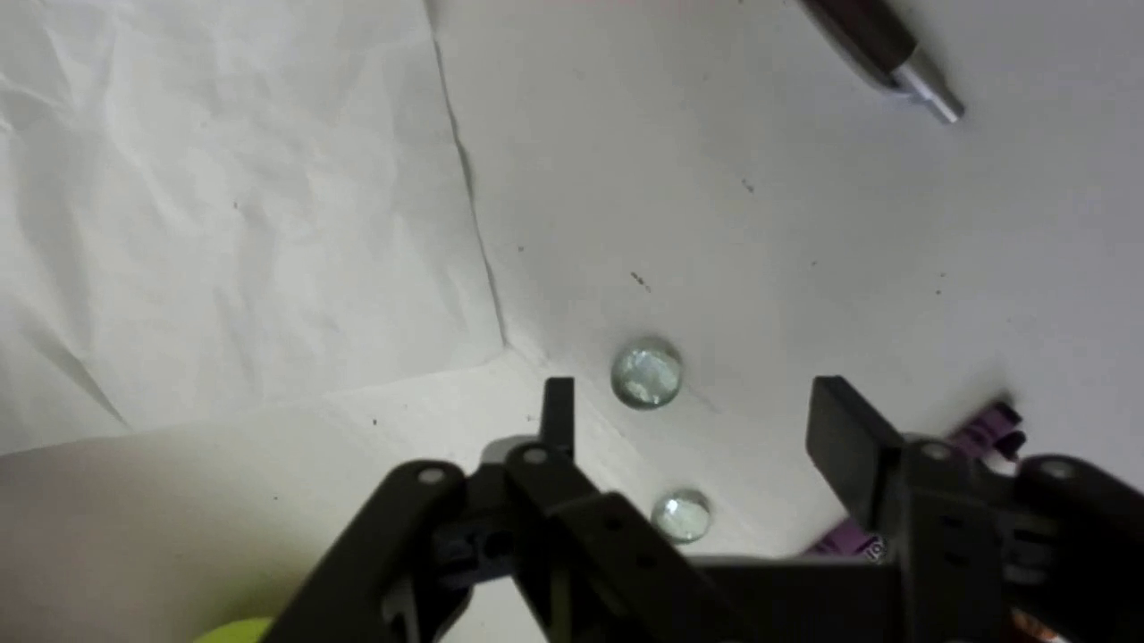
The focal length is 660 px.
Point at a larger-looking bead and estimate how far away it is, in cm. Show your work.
Position in the image: (647, 372)
Endpoints: (610, 373), (683, 373)
Size in pixels = 683 - 610 = 73 px
True size ≈ 2.2 cm
Depth = focal length × true size / size in pixels = 660 × 2.2 / 73 = 19.9 cm
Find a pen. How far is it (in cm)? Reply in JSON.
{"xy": [881, 44], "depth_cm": 15.6}
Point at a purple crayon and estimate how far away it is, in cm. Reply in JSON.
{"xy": [984, 428], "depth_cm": 20.3}
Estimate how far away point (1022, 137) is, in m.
0.175
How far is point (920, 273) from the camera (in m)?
0.188
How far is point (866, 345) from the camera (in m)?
0.195
